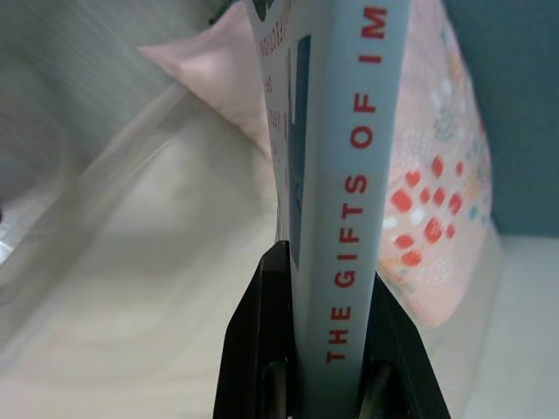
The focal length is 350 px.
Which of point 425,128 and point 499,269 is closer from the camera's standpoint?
point 425,128

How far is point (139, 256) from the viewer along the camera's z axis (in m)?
0.347

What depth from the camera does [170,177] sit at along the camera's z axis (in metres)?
0.379

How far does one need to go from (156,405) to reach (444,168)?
441 millimetres

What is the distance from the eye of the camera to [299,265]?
6.4cm

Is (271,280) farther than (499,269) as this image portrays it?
No

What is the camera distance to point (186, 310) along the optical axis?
365mm

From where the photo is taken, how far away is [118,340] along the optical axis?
32.4 cm

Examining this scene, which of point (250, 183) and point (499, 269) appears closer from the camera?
point (250, 183)

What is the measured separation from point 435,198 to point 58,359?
0.455 metres

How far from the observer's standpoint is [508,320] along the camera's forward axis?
80.6 cm

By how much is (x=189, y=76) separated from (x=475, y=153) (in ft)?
1.460

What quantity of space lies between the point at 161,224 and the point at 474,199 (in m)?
0.464

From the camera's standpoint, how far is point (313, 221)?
58 mm

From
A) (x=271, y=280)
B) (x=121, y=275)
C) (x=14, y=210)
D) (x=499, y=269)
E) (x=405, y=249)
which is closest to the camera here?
(x=271, y=280)

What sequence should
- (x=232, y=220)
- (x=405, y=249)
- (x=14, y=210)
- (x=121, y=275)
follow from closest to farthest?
(x=121, y=275), (x=232, y=220), (x=405, y=249), (x=14, y=210)

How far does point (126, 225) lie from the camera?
0.346m

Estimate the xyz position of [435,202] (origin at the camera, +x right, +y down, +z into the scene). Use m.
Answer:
(0.212, -0.003, 0.482)

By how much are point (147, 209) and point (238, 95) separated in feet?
0.490

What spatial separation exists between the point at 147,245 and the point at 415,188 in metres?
0.327

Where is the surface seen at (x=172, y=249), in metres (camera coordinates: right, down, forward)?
(-0.109, 0.045, 0.366)

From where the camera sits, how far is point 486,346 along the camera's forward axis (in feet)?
2.646

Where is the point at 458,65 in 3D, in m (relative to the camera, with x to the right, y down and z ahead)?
(0.263, -0.206, 0.522)
